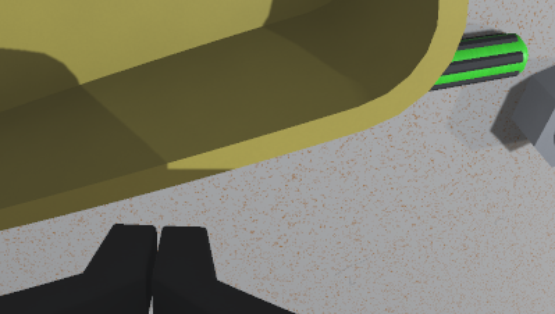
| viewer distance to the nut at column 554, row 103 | 18.4cm. |
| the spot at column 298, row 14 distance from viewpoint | 15.8cm. |
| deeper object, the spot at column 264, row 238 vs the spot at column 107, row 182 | The spot at column 264, row 238. |
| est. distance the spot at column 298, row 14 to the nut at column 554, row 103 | 11.0cm. |
